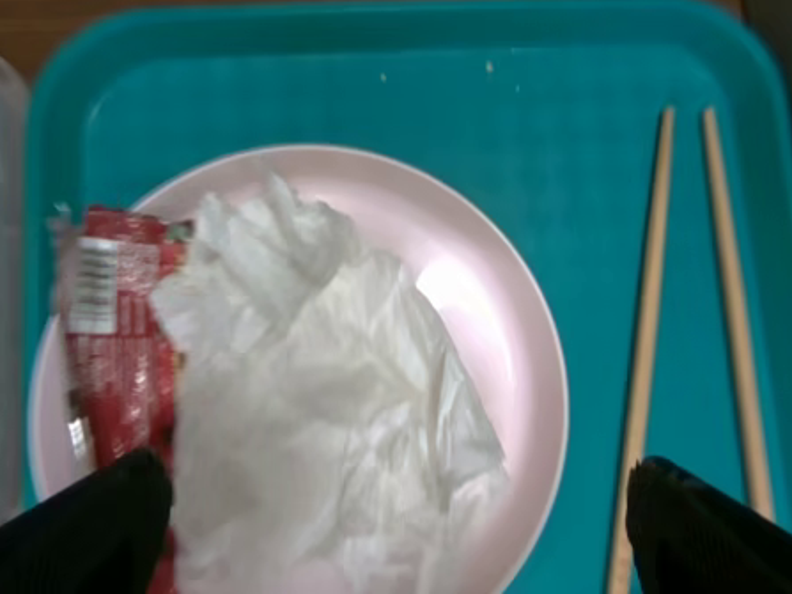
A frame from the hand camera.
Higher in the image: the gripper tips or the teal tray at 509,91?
The teal tray at 509,91

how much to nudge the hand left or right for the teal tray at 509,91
Right: 0.047 meters

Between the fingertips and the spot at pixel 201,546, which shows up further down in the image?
The spot at pixel 201,546

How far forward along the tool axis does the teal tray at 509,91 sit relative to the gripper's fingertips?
0.192 meters

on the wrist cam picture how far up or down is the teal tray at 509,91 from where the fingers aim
Up: 0.034 meters

